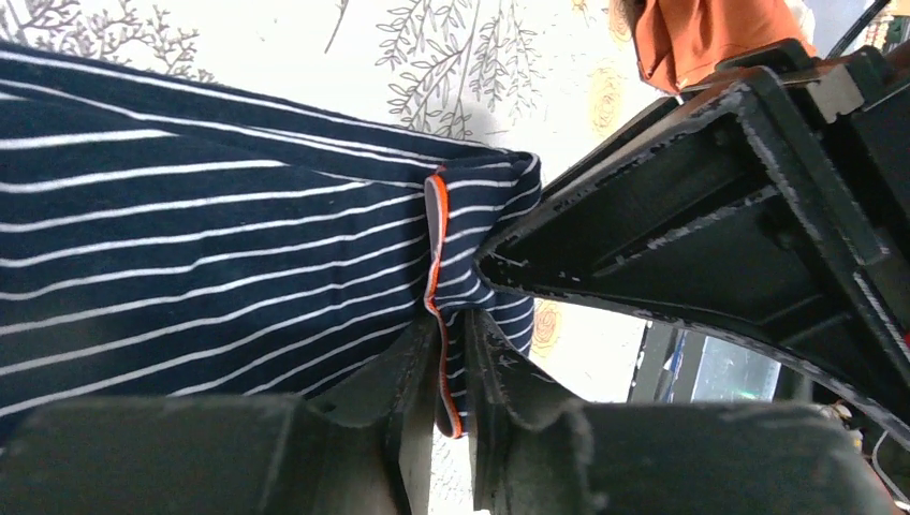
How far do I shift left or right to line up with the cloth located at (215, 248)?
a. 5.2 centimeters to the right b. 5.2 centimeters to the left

b

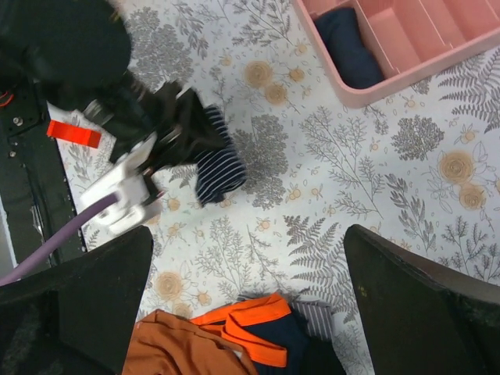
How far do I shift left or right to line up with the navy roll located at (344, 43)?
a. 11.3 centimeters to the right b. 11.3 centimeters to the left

a

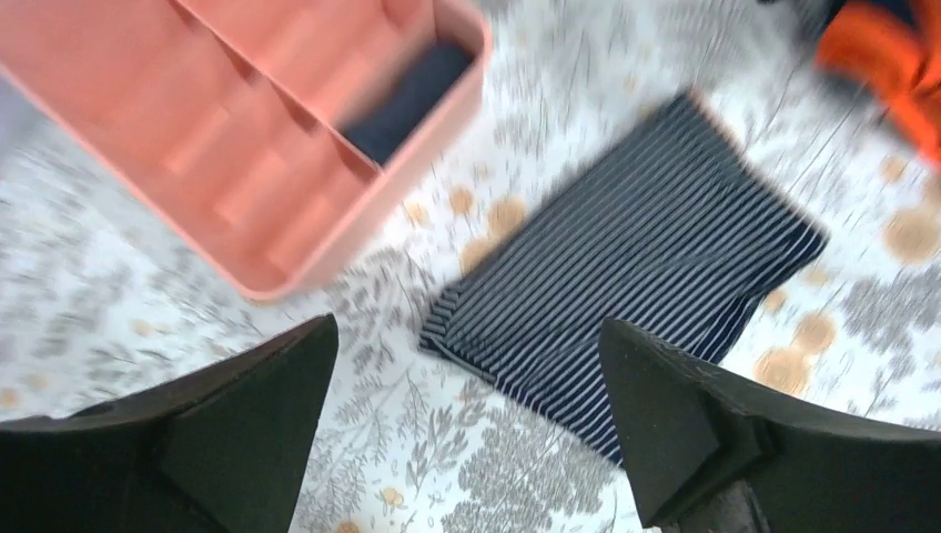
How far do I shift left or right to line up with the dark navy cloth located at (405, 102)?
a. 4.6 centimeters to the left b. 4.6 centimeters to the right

a

